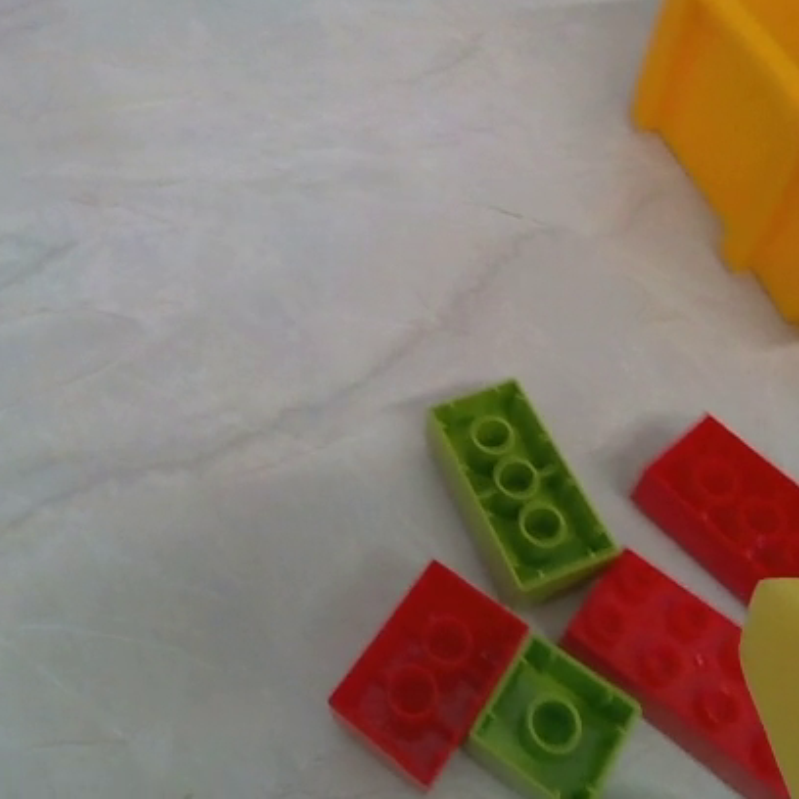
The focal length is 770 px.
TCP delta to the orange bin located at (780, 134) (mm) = right by 147, up by 18 and forward by 197
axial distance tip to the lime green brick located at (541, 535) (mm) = 112
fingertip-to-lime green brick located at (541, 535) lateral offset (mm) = right by 56
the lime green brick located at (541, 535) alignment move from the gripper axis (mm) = right by 56 and down by 84
